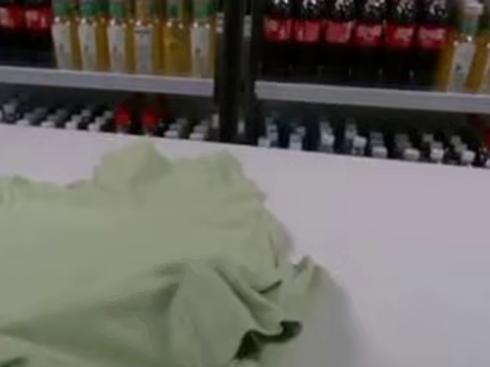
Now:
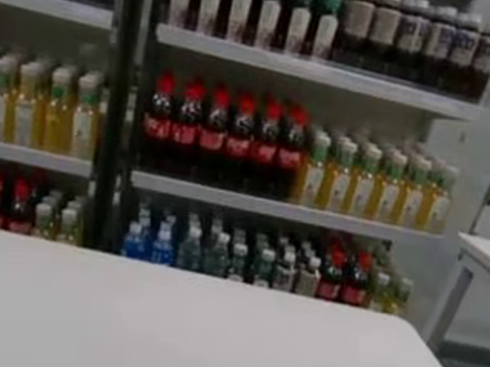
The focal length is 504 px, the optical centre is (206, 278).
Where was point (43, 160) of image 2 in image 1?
[165, 85]
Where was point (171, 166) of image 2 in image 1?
[296, 71]
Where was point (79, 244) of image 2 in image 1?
hidden
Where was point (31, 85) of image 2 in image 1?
[146, 9]
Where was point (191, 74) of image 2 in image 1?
out of view
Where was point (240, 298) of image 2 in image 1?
[391, 172]
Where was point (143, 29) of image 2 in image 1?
out of view
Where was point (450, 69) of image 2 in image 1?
out of view
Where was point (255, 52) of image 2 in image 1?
out of view
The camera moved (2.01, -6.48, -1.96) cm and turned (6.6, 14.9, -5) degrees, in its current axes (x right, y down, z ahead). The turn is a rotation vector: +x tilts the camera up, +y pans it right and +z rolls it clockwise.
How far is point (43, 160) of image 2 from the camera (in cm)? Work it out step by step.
Match in image 1: (165, 85)
Lens distortion: small
With the camera's turn undone = (165, 85) rotated by (-6.6, -14.9, 5) degrees = (47, 133)
Shift in y = 133 - 160 = -27 px
Pixels from centre = 133 - 278 = -145 px
Depth = (focal length · move down - pixels from centre · move ahead) / shift = (504 · (-6.48) - (-145) · (-1.96)) / (-27) = (-3265.92 - 284.2) / (-27) = -3550.12 / (-27) = 131.5 cm
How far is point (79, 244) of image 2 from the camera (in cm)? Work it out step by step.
Match in image 1: hidden, so can't triangulate
Estimated depth ≈ 144.5 cm
